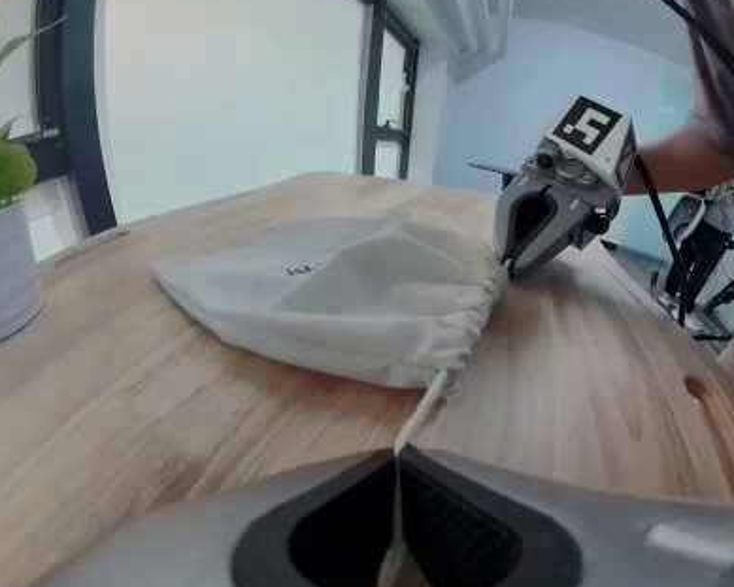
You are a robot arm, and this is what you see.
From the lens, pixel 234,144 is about 954 mm away.
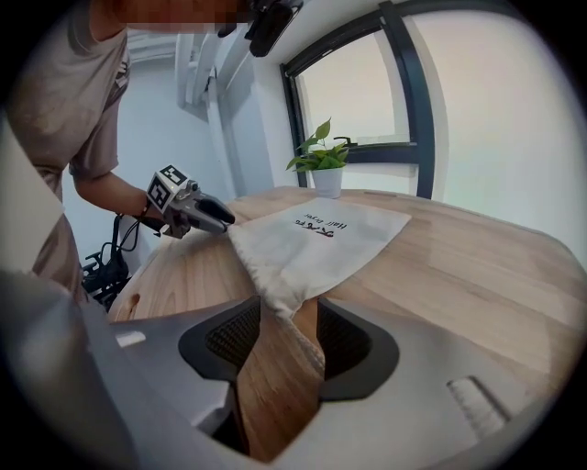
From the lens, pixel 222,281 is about 172 mm away.
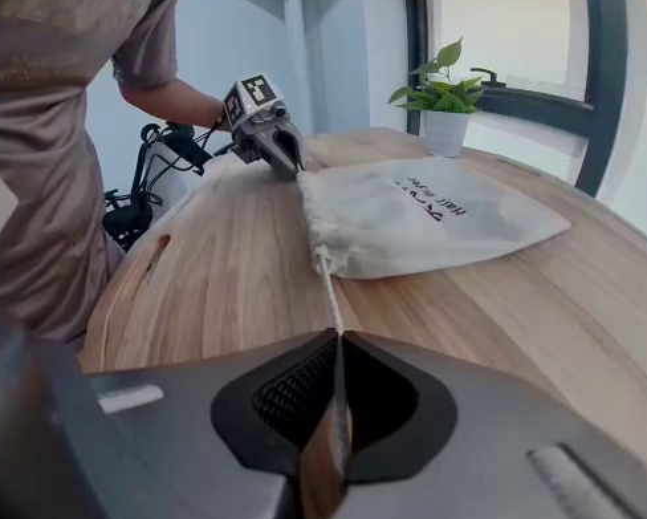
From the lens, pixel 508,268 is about 128 mm away.
